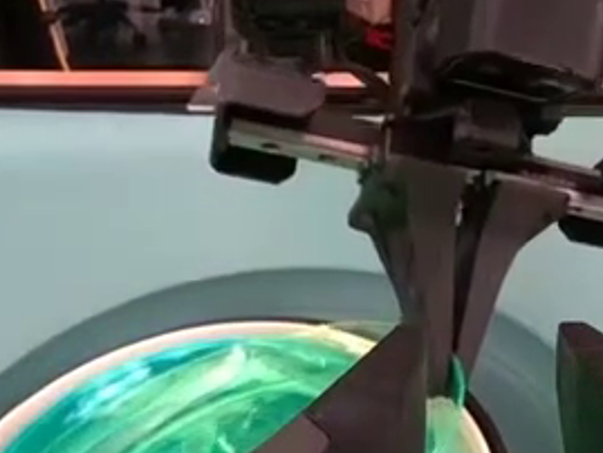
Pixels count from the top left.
Has pixel (34, 297) got more than 80 centimetres of space between it and the camera? Yes or no?
No.
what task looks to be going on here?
grasping a round dish by its rim
Let me know how far beyond pixel (449, 373) the spot at (146, 205) sits along the viewing direction.
Roughly 27.3 centimetres.
Do you think pixel (144, 133) or pixel (234, 393) is closer to the camera?
Pixel (234, 393).
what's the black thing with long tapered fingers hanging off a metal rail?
a robotic gripper
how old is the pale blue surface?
Can't tell its age from a photo.
Estimate the camera's range to pixel (21, 328).
Roughly 40.3 centimetres.
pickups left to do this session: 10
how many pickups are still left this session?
There are 10 pickups left.
